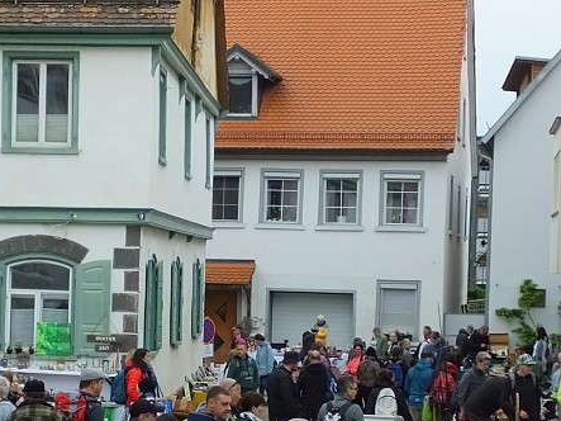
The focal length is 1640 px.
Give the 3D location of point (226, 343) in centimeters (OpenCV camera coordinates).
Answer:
(-143, 348, 4312)

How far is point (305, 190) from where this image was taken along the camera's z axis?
142 feet

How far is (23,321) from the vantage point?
79.8 ft

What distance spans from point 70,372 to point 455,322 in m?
23.2

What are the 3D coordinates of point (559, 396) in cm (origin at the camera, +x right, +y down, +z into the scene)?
(415, 277, 2467)

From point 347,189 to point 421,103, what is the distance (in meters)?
2.97

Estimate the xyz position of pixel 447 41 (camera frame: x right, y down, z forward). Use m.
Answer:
(4.50, -4.55, 45.06)

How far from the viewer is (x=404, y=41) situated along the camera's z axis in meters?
45.3

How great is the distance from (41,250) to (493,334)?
77.0ft

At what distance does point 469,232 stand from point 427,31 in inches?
360

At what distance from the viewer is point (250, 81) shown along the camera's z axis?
44345 millimetres

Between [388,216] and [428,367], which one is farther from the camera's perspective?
[388,216]

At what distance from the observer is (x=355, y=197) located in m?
42.8

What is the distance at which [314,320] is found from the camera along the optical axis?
140 feet

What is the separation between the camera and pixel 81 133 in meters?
24.3

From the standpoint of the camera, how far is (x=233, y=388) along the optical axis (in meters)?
15.5

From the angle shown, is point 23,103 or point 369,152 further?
point 369,152

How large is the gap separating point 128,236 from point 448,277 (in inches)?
901

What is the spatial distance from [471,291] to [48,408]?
142 feet

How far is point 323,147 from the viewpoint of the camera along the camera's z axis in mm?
42823
